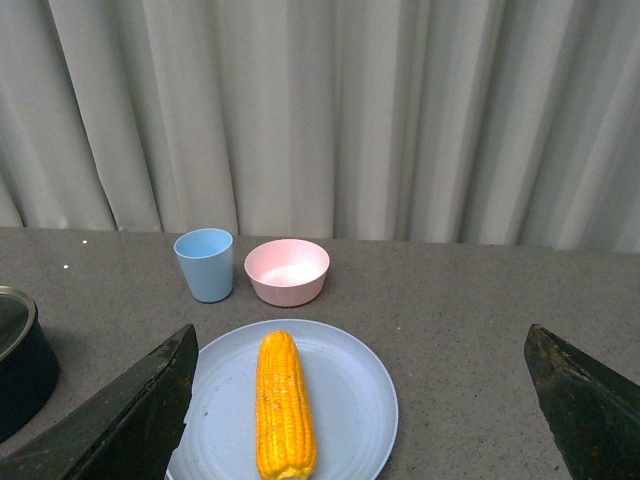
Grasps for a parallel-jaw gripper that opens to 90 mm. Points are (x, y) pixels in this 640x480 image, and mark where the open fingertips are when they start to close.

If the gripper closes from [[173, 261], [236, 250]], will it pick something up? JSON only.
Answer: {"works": true}

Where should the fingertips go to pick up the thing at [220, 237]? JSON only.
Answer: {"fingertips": [[172, 266], [239, 255]]}

